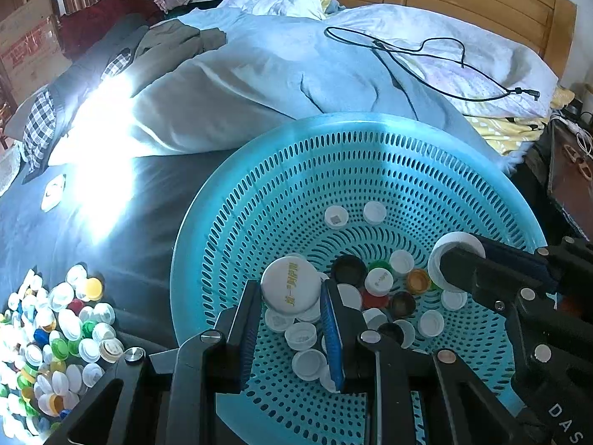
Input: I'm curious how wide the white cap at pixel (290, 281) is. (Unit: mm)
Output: 28mm
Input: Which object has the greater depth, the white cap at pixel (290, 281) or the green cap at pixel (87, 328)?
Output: the green cap
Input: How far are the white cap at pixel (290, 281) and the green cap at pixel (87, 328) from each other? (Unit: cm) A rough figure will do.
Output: 28cm
